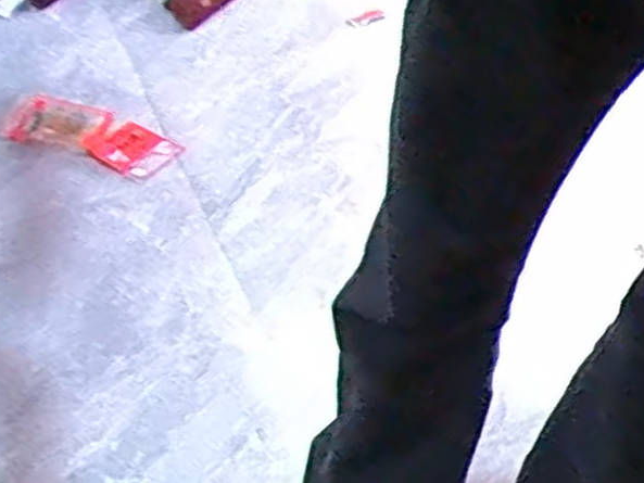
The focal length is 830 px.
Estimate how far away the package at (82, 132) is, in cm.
136.4
